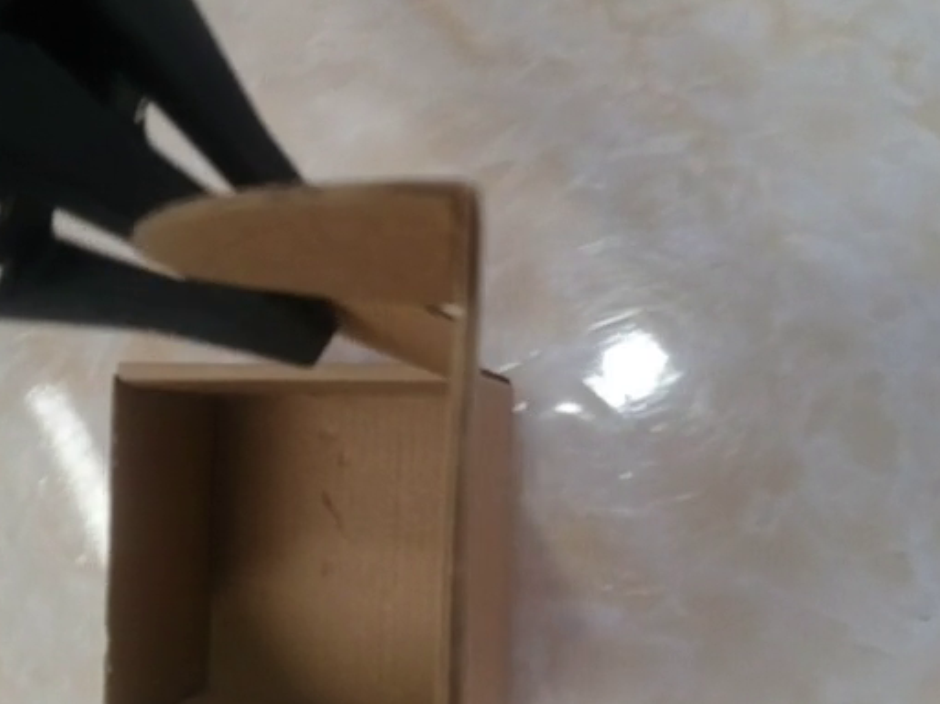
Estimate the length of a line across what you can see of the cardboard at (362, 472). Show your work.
Actual span: about 12.1 cm
Edge pixels: (112, 472), (512, 472)
Span in the image = 512 - 112 = 400 px
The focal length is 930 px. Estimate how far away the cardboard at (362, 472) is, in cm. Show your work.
Depth = focal length * actual span / span in the image = 930 * 12.1 / 400 = 28.1 cm
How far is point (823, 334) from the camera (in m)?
0.29
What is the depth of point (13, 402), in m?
0.35
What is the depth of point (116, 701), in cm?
25.1
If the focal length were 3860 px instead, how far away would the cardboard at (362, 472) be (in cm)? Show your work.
Depth = focal length * actual span / span in the image = 3860 * 12.1 / 400 = 116.8 cm
